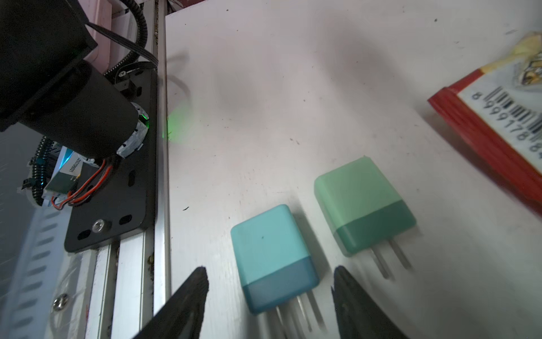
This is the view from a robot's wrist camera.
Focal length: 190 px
- If the blue plug at (272,252) were stacked directly on top of the green plug at (363,205), which way would the blue plug at (272,252) have to shift sideways in the image: right or left?
- Right.
- Is a rightward move in the image the correct choice for getting from the green plug at (363,205) to the blue plug at (272,252)?
- No.
